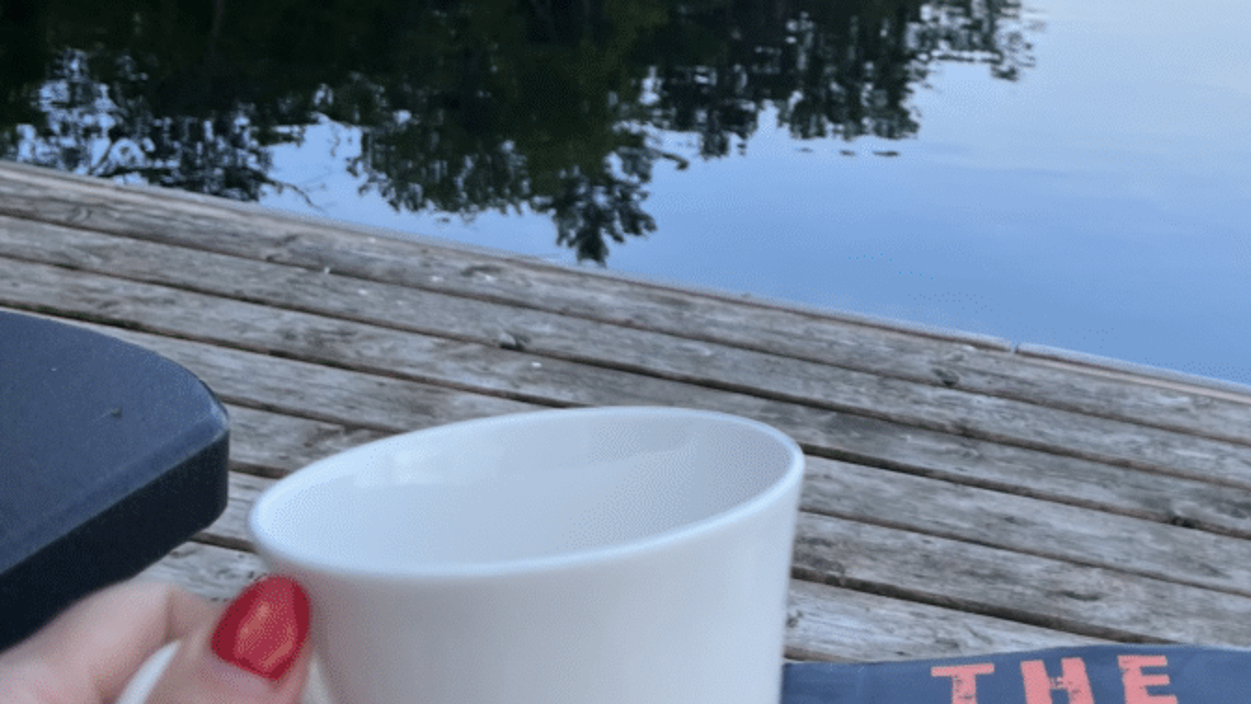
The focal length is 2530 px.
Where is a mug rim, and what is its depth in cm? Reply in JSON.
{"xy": [540, 561], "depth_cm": 37.4}
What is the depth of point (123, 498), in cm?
58.2
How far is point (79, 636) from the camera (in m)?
0.445
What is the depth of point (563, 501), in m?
0.447
